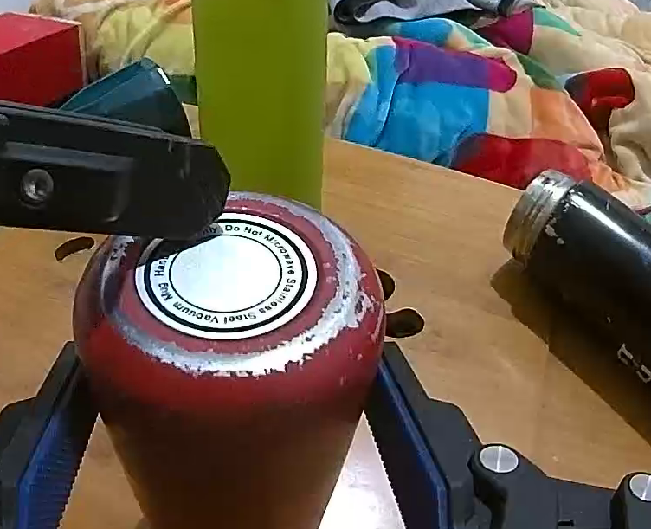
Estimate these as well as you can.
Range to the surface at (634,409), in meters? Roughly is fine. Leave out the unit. 0.23
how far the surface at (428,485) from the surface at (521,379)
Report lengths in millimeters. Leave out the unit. 181
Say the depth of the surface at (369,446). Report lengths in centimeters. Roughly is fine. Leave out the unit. 21
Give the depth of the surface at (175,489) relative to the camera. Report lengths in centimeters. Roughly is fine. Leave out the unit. 10
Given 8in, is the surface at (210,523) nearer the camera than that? Yes
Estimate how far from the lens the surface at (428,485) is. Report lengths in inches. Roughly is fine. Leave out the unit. 3
